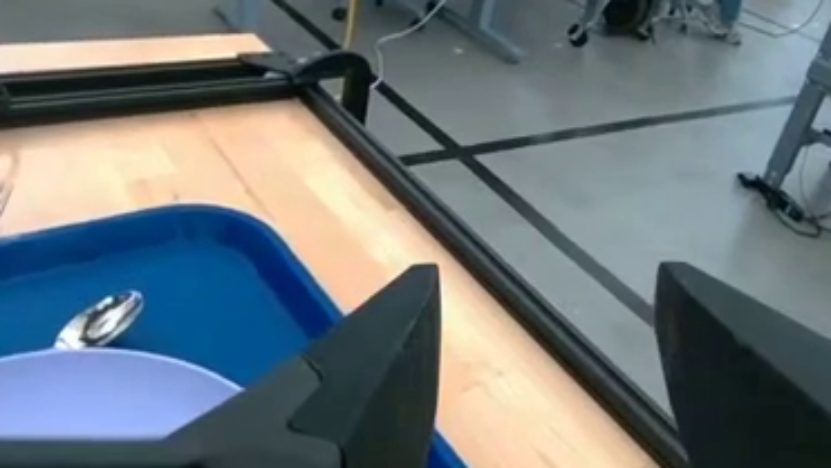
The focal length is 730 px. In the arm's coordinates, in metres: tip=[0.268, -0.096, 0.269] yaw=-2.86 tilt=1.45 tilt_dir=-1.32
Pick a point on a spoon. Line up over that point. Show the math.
Spoon: at (92, 330)
Going straight down, the gripper lands: below the picture
Error right in the picture ≈ -0.195 m
Error up in the picture ≈ 0.244 m
Picture right, in the arm's axes = (cos(yaw), sin(yaw)) = (cos(-2.86), sin(-2.86)) = (-0.961, -0.278)
Picture up, in the arm's axes = (-sin(yaw), cos(yaw)) = (0.278, -0.961)
Move = error right · picture right + error up · picture up = -0.195 · (-0.961, -0.278) + 0.244 · (0.278, -0.961) = (0.255, -0.180) m
Target = tip + move = (0.268, -0.096) + (0.255, -0.180) = (0.523, -0.276) m
Distance to move = √(0.255² + (-0.180)²) = 0.312 m
Lined up already (within 0.02 m)? 0.312 ≥ 0.02, so no
